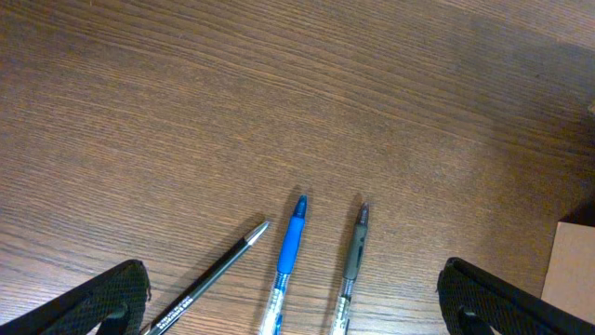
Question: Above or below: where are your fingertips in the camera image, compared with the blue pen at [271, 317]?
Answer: above

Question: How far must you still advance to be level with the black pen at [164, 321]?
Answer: 67 millimeters

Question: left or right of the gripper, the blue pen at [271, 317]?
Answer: left

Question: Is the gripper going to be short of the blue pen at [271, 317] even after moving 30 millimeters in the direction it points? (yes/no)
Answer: yes

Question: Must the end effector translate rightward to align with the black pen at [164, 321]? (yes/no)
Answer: no

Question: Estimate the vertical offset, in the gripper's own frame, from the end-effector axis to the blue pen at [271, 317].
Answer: down 120 millimeters

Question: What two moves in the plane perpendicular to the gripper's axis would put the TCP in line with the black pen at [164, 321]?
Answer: left 92 millimeters, down 113 millimeters

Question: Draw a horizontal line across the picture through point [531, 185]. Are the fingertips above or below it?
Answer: below

